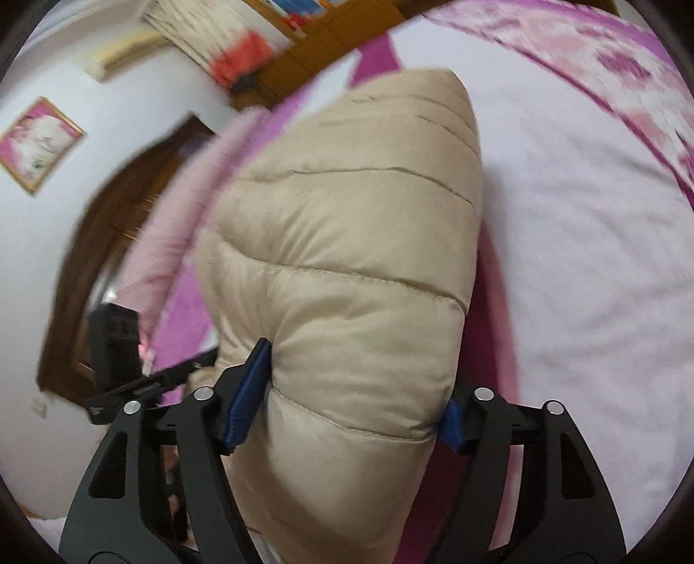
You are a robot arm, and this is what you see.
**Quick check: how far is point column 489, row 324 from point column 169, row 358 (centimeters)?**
It comes to 69.8 cm.

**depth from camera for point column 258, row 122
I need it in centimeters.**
Somewhere near 138.6 cm.

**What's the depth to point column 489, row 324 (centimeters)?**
That's 15.9 cm.

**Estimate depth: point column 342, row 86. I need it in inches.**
Close to 28.0 in.

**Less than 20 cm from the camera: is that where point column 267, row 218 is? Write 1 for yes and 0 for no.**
1

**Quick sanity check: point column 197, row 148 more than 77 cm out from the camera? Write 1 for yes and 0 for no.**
1

